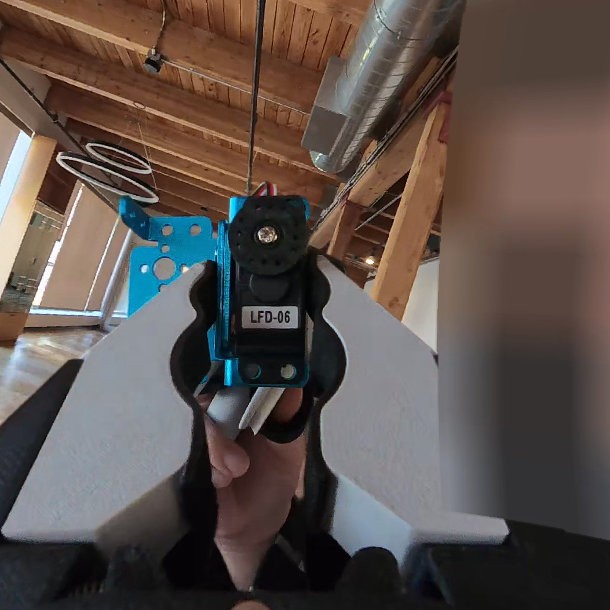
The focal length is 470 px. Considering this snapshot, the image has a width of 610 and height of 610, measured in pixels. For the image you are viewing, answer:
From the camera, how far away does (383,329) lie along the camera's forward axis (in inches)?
4.07

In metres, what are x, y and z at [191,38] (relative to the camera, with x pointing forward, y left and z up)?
(3.659, 0.930, 2.126)

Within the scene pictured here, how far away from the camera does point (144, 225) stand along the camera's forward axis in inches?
5.95

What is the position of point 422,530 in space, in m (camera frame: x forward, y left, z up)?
(0.065, -0.015, -0.031)

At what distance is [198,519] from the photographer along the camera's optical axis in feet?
0.252

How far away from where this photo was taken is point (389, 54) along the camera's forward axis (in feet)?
7.319

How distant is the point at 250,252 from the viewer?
12.3 cm

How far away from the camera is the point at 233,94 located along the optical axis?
177.50 inches

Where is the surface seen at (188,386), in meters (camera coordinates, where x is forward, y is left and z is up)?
(0.102, 0.027, -0.018)

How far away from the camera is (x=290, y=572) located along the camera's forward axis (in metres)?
0.306

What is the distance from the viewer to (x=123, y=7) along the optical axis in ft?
11.781

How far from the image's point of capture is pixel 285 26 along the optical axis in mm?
3356
